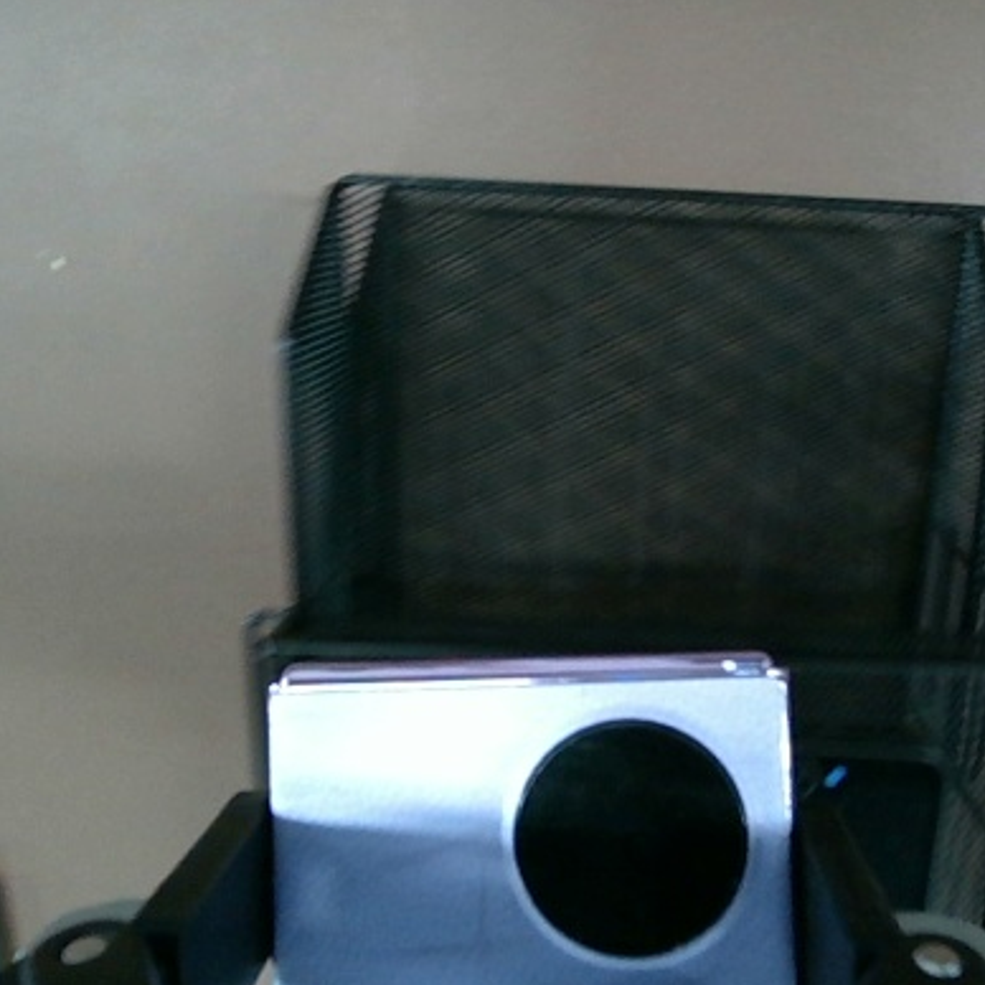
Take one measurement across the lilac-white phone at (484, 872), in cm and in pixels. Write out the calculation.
True size ≈ 7.2 cm
Opposite edges: (278, 877), (789, 866)
Apparent size = sqrt((789 - 278)^2 + (877 - 866)^2) = 511 px
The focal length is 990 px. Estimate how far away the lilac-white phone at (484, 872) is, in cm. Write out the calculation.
Distance from the camera = focal length * true size / apparent size = 990 * 7.2 / 511 = 13.9 cm
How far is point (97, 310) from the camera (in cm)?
41.1
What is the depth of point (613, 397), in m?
0.420
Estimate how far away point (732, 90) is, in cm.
39.1
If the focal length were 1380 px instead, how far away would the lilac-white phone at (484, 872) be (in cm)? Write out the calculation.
Distance from the camera = focal length * true size / apparent size = 1380 * 7.2 / 511 = 19.4 cm
